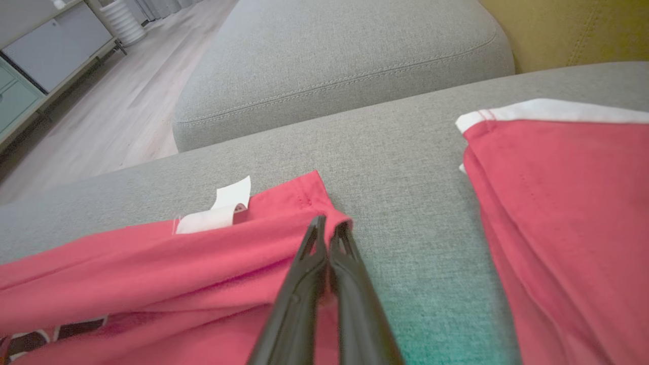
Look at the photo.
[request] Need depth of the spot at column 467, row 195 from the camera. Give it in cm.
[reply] Close to 14.2 cm.
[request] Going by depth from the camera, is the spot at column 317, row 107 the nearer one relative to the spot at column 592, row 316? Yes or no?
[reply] no
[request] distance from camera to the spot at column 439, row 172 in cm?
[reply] 15.7 cm or so.
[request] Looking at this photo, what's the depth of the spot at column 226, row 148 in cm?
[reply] 26.0 cm or so.
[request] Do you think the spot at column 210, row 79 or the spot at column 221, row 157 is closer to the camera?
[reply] Closer: the spot at column 221, row 157
